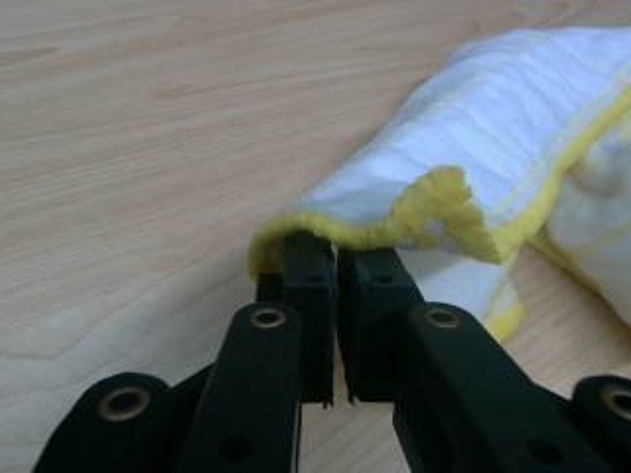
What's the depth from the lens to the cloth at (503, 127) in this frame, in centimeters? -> It's roughly 13.5 cm from the lens.
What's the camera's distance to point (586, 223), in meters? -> 0.166 m or so.
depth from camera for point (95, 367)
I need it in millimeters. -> Roughly 130 mm.
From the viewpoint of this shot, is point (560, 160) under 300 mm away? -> yep
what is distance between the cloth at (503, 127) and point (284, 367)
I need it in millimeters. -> roughly 110 mm
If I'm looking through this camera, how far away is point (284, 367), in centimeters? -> Somewhere near 6.1 cm.
